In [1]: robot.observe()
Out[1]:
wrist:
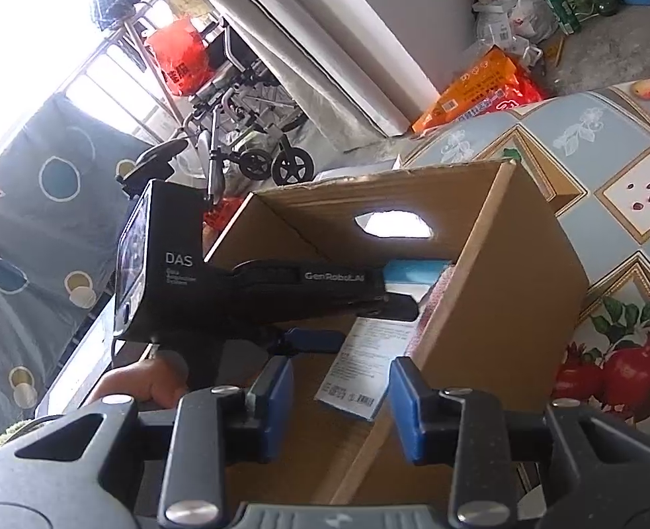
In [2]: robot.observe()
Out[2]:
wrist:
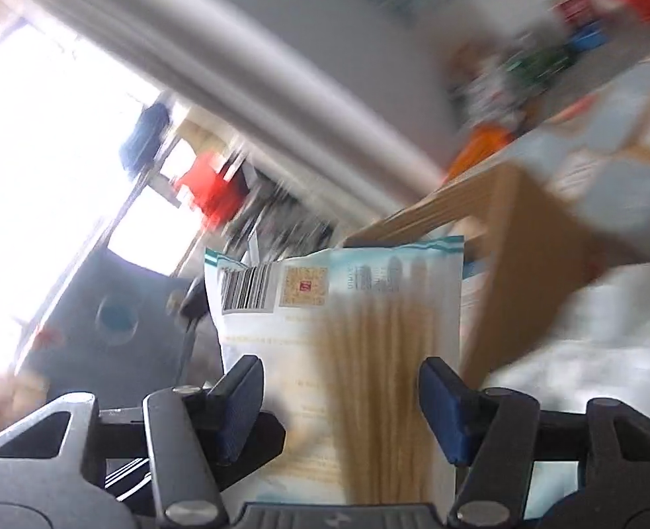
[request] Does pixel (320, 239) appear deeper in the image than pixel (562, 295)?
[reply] yes
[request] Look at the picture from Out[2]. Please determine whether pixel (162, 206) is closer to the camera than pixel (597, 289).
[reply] no
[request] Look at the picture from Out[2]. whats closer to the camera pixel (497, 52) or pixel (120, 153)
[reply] The nearer one is pixel (497, 52).
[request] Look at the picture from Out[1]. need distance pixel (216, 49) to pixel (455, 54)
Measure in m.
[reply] It comes to 1.08 m.
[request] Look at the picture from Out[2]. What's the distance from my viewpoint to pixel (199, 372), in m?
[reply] The camera is 2.69 m from pixel (199, 372).
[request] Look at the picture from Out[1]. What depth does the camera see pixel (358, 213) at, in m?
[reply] 0.41 m from the camera.
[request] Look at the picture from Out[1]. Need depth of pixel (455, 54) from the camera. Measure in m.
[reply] The camera is 1.54 m from pixel (455, 54).
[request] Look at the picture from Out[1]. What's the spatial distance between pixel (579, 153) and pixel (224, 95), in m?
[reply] ~1.77 m
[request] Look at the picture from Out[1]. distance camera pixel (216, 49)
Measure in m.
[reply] It's about 2.03 m away.
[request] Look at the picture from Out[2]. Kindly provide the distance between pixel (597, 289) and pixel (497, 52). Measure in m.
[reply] My estimate is 1.83 m.
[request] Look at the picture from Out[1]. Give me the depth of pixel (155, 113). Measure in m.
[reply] Roughly 2.58 m from the viewpoint.
